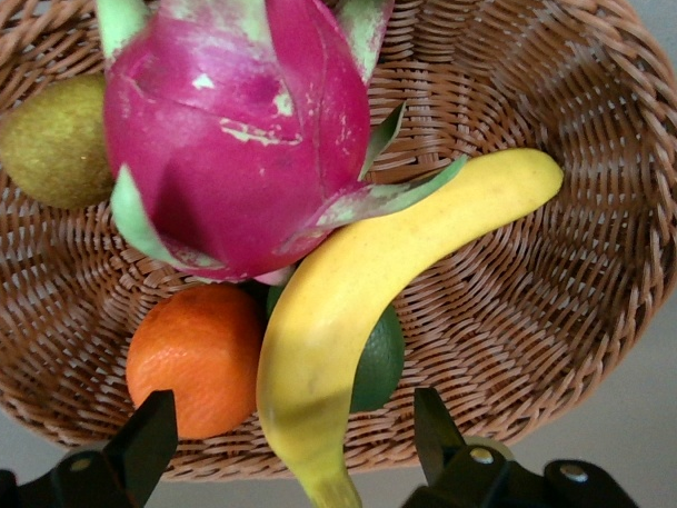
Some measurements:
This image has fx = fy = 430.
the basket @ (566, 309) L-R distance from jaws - 5 inches to the right
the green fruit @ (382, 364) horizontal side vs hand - right
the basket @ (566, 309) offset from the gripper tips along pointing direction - 2 inches
